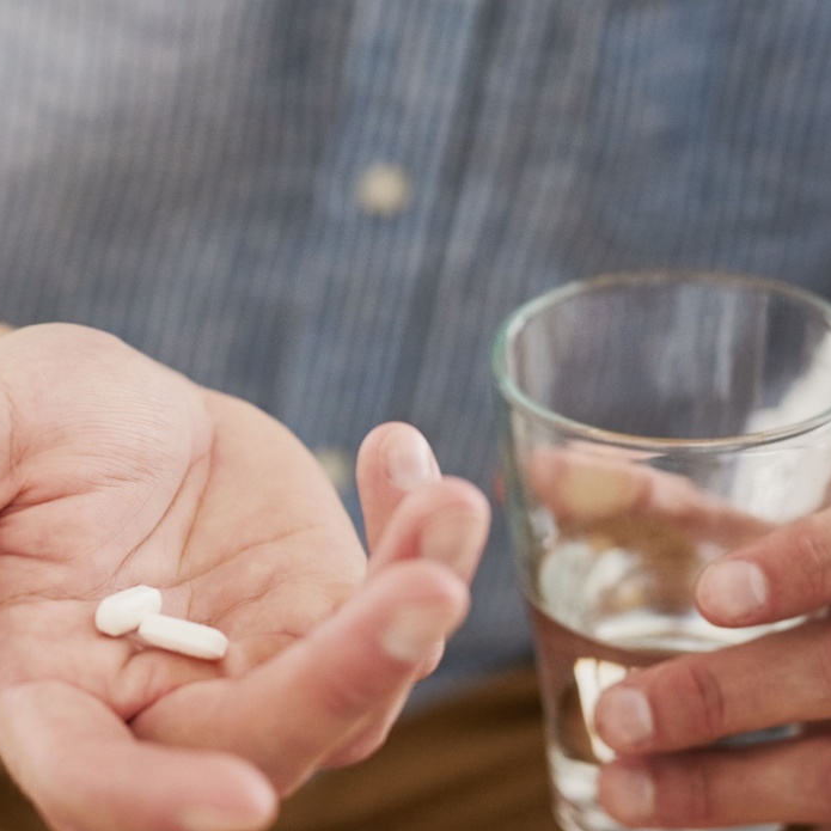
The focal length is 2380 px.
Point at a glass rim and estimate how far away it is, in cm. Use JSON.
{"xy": [678, 276], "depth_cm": 56.5}
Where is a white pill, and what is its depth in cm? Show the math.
Location: (183, 636)
Opposite edges: (139, 624), (226, 646)
Apparent size = √((226 - 139)² + (646 - 624)²) = 90 px
Real size ≈ 1.7 cm
Depth = focal length × real size / apparent size = 2380 × 1.7 / 90 = 45.0 cm
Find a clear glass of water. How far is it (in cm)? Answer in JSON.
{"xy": [661, 490], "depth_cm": 51.7}
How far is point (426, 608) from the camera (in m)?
0.40
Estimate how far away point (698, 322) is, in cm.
57.3
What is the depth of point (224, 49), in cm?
68.5
